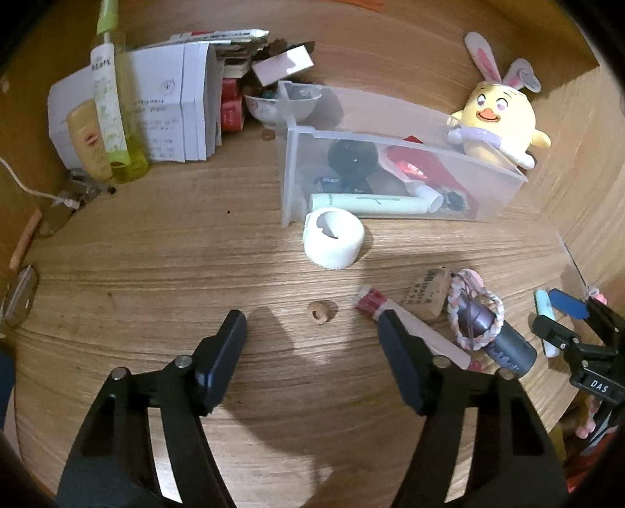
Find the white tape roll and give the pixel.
333,244
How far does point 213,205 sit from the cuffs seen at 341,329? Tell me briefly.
This photo doesn't show any cuffs.
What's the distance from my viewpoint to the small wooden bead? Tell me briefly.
The estimated depth of the small wooden bead from the camera is 132 mm.
